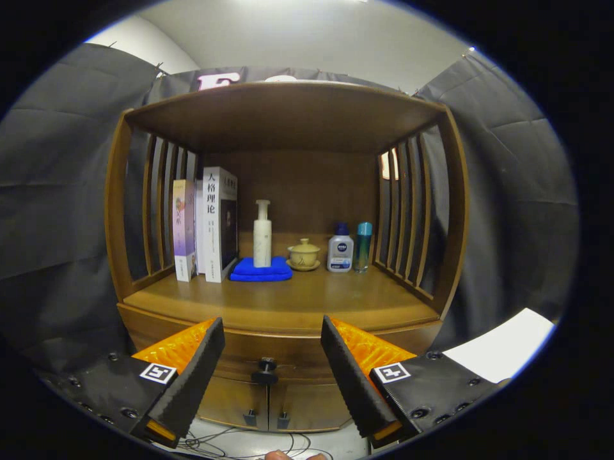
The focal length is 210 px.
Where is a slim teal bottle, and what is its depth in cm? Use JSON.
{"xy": [364, 229], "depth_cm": 47.1}
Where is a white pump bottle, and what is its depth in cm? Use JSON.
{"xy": [261, 232], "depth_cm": 47.8}
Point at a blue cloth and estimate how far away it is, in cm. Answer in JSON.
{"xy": [247, 272], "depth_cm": 42.6}
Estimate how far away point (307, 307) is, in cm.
31.6
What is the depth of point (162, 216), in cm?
40.0
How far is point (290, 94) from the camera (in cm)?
23.4
